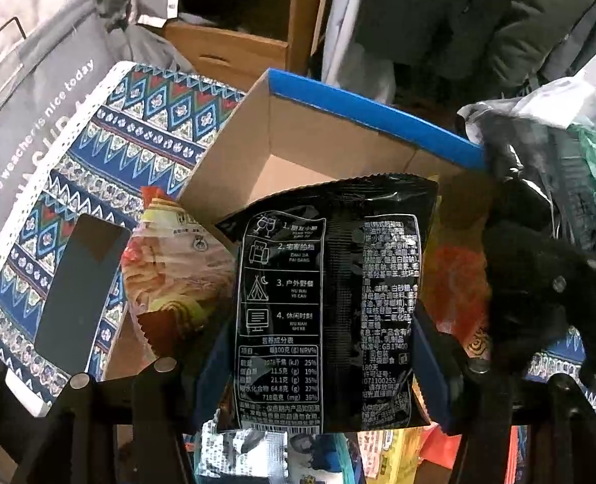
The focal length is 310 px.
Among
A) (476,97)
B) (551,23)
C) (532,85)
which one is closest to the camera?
(551,23)

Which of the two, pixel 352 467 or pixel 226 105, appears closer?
pixel 352 467

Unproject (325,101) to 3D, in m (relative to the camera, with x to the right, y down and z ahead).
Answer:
(0.019, -0.103, 0.211)

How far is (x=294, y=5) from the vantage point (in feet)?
1.562

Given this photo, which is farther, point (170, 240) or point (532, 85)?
point (532, 85)

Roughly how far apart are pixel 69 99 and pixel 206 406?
0.422 metres

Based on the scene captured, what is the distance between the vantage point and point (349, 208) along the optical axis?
0.111 meters

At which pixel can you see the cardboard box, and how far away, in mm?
(240, 164), 239 mm

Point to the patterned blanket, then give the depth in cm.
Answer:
[118,145], 30.0 cm

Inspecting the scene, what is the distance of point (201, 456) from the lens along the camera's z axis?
0.438 ft

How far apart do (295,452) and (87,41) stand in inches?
19.03

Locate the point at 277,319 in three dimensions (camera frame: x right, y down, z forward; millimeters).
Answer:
(-7, 26, 101)

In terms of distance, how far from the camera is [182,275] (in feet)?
0.400

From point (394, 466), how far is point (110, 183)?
0.351m

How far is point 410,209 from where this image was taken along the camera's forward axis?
11.1cm

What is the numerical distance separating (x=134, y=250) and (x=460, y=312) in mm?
176

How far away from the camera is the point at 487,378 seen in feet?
0.215

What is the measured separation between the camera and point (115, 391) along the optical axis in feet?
0.227

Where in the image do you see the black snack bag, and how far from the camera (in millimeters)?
[327, 312], 102 millimeters

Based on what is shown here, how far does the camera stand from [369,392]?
97mm
